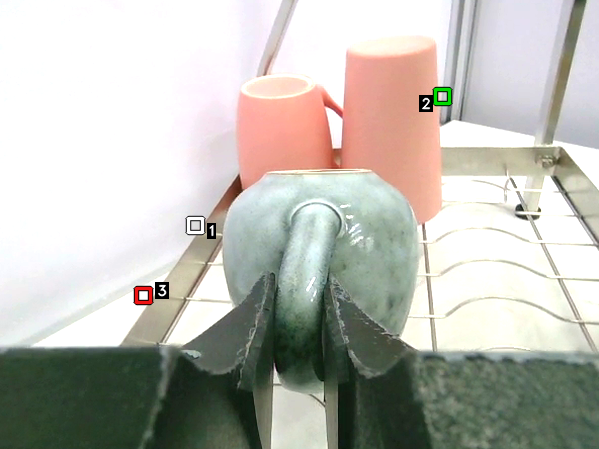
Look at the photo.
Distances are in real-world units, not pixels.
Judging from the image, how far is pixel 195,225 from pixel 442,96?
18 inches.
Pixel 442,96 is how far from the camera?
25 inches.
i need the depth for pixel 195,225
16 inches.
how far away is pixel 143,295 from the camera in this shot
14 inches.
